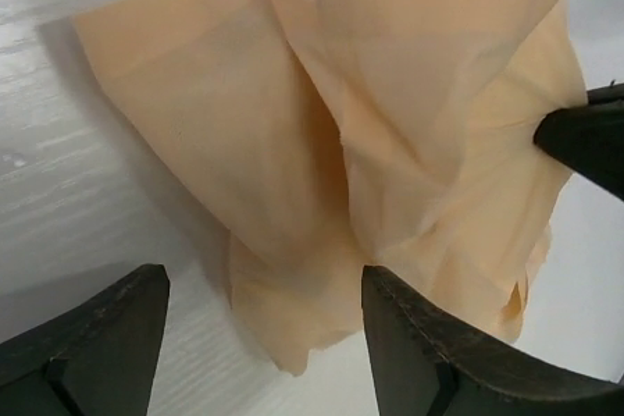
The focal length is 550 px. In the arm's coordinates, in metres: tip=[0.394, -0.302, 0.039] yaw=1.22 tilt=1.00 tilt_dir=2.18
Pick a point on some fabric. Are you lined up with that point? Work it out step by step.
Fabric: pixel (343, 82)
Spot straight below the gripper: (214, 261)
Error right in the picture ≈ 0.006 m
Error up in the picture ≈ 0.049 m
Picture right, in the arm's axes = (cos(yaw), sin(yaw)) = (cos(1.22), sin(1.22)) = (0.344, 0.939)
Picture up, in the arm's axes = (-sin(yaw), cos(yaw)) = (-0.939, 0.344)
Move = error right * picture right + error up * picture up = 0.006 * (0.344, 0.939) + 0.049 * (-0.939, 0.344) = (-0.044, 0.022) m
Goal = tip + move = (0.394, -0.302) + (-0.044, 0.022) = (0.350, -0.280) m
Distance to move = sqrt((-0.044)^2 + 0.022^2) = 0.049 m
Lined up (within 0.02 m)? 0.049 >= 0.02, so no
